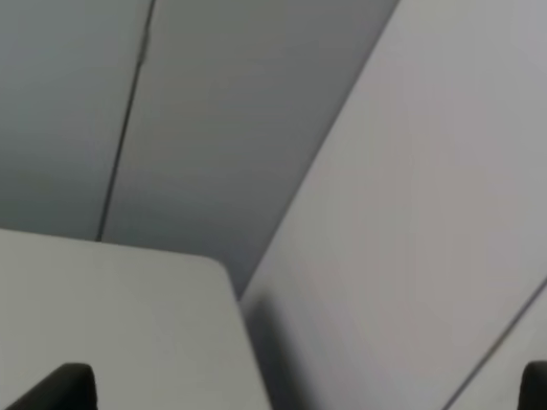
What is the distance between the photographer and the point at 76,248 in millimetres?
823

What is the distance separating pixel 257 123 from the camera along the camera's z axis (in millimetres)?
848

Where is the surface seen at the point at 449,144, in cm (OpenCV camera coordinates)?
(18.2, -6.2, 65.9)

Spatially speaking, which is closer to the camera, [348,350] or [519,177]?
[519,177]

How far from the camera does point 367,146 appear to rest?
2.562 ft

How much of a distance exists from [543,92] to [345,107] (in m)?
0.315

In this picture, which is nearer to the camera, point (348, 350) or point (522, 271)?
point (522, 271)

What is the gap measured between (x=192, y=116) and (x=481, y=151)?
14.47 inches

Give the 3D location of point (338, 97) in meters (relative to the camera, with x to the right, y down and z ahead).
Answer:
(0.087, -0.144, 0.855)

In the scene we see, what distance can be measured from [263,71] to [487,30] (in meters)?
0.281

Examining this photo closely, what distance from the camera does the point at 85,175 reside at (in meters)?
0.827

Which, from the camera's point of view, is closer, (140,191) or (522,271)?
(522,271)

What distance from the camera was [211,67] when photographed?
0.782 metres

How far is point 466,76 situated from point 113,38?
38.9 centimetres

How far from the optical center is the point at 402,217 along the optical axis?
70.2 cm

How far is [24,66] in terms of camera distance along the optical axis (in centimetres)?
72.7

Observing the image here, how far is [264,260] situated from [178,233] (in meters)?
0.144

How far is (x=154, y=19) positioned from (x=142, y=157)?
0.182 m

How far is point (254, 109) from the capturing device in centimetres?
83.4

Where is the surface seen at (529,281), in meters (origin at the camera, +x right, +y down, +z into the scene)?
(0.218, 0.066, 0.540)

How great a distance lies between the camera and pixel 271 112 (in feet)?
2.768
